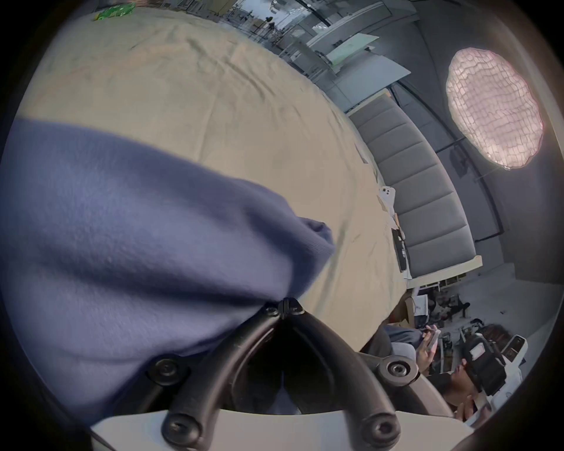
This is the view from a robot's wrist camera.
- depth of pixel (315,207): 19.7 cm
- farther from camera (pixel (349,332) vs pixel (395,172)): Pixel (395,172)
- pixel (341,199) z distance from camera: 26.8 cm
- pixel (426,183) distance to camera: 59.0 cm
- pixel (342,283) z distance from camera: 18.7 cm
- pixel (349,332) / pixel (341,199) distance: 20.4 cm
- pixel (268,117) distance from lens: 20.1 cm
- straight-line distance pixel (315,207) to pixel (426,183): 78.5 cm
